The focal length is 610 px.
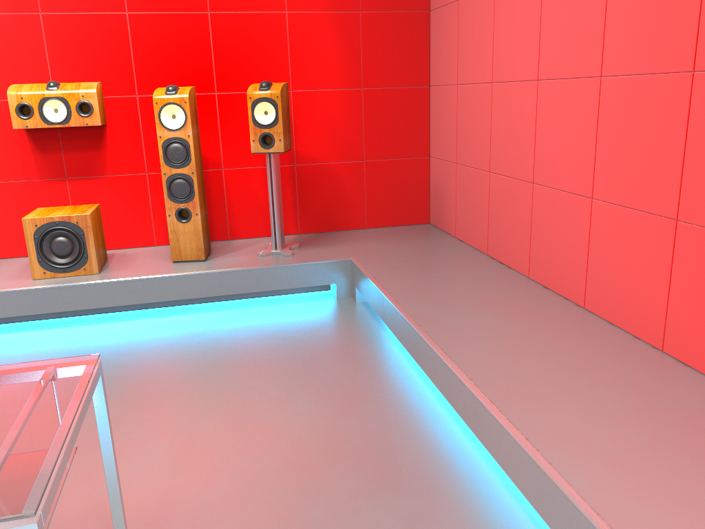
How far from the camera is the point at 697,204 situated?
2054 millimetres

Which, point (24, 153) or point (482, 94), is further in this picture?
point (24, 153)

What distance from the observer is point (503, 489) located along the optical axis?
6.32 ft

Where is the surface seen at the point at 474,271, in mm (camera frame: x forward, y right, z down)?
(3371, 675, 40)

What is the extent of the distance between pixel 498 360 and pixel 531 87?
149 centimetres

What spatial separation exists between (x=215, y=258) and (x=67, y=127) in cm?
127

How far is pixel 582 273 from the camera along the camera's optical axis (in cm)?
274

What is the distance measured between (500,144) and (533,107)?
0.41 m

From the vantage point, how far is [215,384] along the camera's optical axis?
2706 millimetres

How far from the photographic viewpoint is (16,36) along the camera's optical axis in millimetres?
3703

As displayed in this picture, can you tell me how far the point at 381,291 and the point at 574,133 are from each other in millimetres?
1166

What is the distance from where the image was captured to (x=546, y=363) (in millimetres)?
2224

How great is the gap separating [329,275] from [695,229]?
2108mm

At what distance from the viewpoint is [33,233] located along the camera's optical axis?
3436 millimetres

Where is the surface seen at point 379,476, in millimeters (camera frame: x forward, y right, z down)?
(2015, 90, 699)

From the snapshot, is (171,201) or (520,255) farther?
(171,201)

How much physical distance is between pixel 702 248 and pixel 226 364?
203cm

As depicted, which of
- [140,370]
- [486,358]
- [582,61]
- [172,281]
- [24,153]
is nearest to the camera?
[486,358]

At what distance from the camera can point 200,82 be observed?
4005 mm

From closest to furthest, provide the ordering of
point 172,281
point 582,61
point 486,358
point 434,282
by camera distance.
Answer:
point 486,358
point 582,61
point 434,282
point 172,281

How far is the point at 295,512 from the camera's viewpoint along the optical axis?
1.86 meters

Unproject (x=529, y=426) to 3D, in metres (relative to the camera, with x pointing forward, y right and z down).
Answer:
(1.81, 0.53, 0.48)

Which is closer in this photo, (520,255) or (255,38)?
(520,255)
